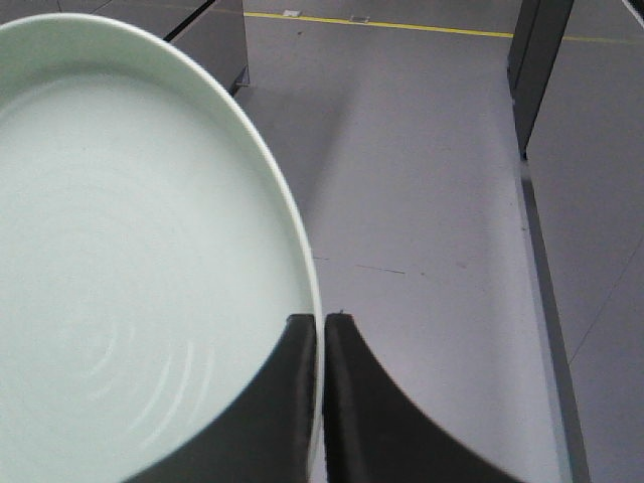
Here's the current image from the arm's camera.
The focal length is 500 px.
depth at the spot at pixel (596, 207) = 114 cm
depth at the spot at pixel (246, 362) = 14 cm
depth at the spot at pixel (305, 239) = 12 cm
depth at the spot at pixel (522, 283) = 150 cm
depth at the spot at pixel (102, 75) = 16 cm
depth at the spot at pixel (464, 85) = 252 cm
